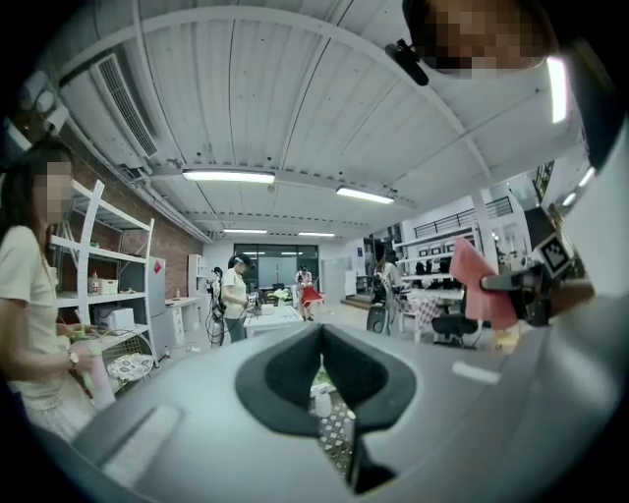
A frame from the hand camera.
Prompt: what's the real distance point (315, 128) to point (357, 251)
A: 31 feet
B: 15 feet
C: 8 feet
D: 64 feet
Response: B

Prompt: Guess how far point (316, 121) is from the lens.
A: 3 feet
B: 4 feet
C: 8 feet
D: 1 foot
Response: B

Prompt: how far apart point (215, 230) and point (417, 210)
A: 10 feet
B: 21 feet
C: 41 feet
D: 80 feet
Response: B

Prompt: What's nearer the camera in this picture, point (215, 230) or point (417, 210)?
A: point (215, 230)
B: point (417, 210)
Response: B

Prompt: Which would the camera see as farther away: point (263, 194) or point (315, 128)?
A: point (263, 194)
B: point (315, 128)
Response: A

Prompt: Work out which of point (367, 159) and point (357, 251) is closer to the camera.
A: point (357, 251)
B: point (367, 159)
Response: B

